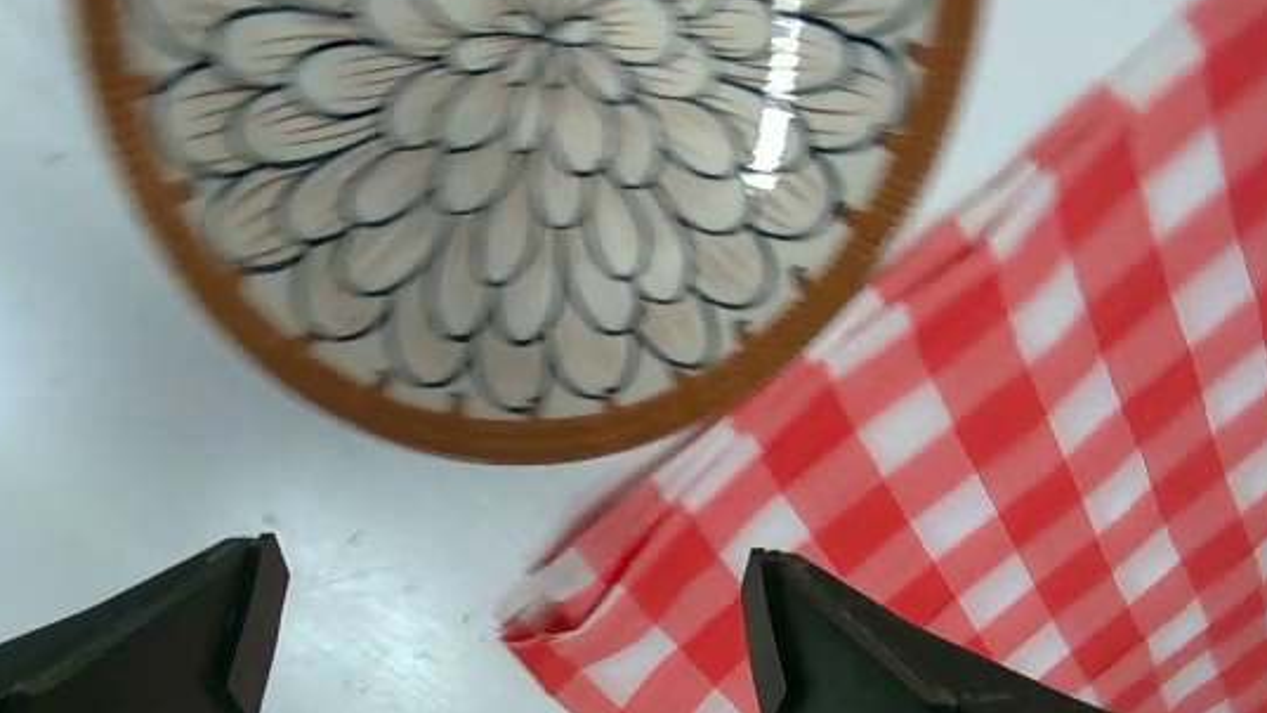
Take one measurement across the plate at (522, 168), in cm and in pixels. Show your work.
Real size ≈ 19.2 cm
Edge pixels: (126, 174), (921, 174)
Size in pixels = 921 - 126 = 795 px
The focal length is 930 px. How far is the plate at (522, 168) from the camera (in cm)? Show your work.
Depth = focal length * real size / size in pixels = 930 * 19.2 / 795 = 22.5 cm
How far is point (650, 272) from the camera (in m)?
0.254
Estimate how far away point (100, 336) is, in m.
0.230
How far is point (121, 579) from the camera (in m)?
0.263
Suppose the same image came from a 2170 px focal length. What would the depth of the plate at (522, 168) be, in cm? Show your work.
Depth = focal length * real size / size in pixels = 2170 * 19.2 / 795 = 52.4 cm
